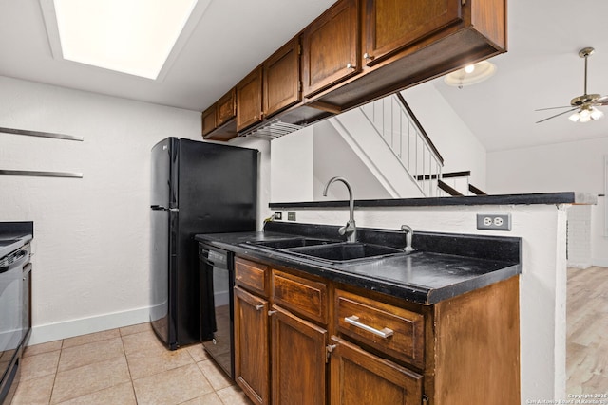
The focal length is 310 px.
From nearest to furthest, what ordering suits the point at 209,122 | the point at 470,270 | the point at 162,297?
the point at 470,270, the point at 162,297, the point at 209,122

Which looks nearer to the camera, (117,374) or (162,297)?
(117,374)

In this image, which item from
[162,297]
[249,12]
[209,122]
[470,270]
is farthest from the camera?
[209,122]

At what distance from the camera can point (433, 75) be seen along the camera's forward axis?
1.46 meters

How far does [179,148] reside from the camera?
2.43 meters

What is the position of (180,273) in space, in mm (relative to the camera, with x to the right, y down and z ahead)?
(-977, 562, 2453)

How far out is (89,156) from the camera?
2854 millimetres

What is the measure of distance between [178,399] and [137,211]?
1.87 metres

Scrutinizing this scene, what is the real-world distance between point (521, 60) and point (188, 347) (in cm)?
529

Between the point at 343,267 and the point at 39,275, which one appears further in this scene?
the point at 39,275

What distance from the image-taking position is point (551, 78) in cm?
450

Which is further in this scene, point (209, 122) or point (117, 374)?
point (209, 122)

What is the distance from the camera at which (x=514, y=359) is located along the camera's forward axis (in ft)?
3.91

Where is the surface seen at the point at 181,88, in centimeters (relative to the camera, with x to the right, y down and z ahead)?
(-106, -99, 271)

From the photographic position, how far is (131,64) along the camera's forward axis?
2523 millimetres

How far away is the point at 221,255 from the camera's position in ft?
6.54

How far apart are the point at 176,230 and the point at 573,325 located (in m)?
3.63

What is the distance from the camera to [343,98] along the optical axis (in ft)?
6.04

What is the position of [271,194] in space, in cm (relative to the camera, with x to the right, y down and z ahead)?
(-30, -7, 289)

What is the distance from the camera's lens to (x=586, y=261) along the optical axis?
5867 mm

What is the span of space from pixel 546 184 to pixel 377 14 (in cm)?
670

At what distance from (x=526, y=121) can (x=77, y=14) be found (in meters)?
6.56

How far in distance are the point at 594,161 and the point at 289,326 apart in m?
7.16
